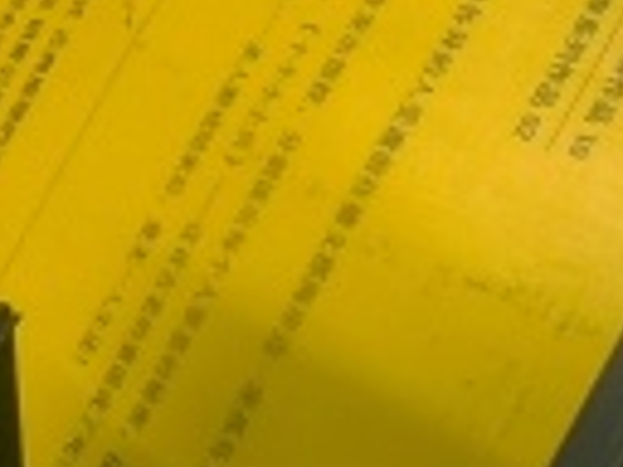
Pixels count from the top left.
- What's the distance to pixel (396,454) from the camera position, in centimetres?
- approx. 10.5 centimetres
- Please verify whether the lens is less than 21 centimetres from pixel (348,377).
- yes
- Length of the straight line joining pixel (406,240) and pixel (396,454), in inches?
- approx. 0.9 inches
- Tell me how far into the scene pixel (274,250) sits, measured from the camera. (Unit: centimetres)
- approx. 12.0 centimetres
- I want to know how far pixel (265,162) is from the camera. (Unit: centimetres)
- approx. 12.5 centimetres
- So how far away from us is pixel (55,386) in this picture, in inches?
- approx. 4.6 inches
